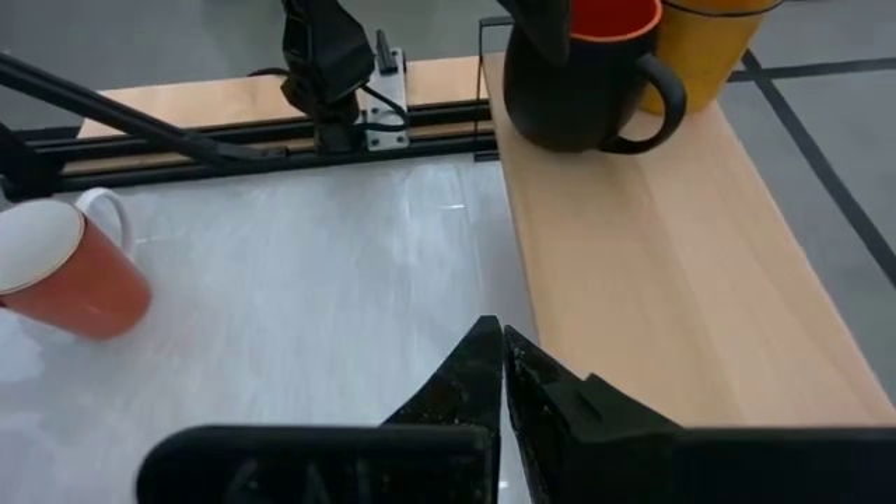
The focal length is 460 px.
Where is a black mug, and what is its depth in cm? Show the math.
Pixel: (574, 97)
Opposite edges: (504, 77), (675, 77)
Span in pixels = 675 - 504 = 171 px
Physical span ≈ 11.4 cm
Depth = focal length · physical span / span in pixels = 460 · 11.4 / 171 = 30.7 cm
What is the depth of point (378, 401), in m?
0.414
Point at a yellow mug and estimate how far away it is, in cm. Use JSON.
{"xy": [707, 27], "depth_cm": 31.3}
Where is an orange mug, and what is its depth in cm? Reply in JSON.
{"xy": [73, 282], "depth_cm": 36.7}
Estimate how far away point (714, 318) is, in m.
0.289
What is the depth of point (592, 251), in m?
0.318
